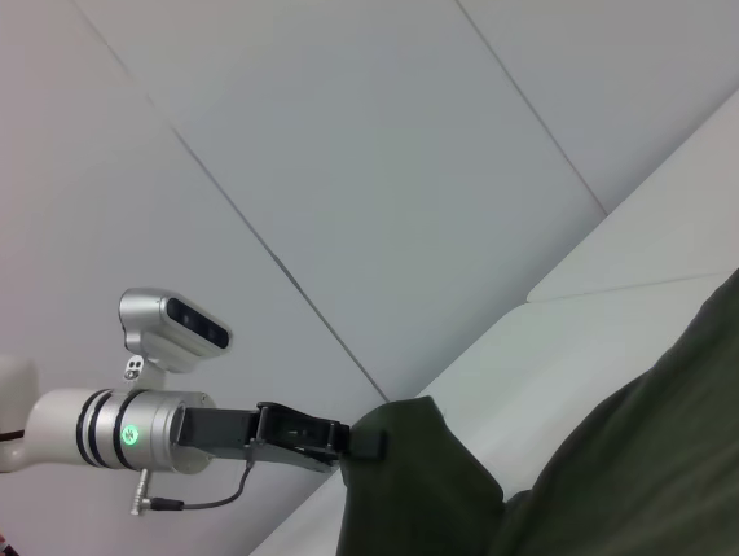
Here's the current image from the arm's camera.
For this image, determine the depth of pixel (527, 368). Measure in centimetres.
about 74.9cm

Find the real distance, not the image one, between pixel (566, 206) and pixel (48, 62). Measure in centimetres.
about 65.0cm

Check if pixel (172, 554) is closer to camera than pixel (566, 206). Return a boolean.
true

